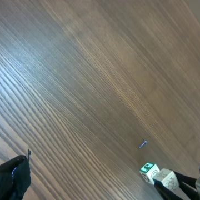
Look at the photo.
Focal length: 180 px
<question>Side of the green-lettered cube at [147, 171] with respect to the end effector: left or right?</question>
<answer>right</answer>
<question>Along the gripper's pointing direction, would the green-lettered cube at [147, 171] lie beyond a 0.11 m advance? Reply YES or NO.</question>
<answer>YES</answer>
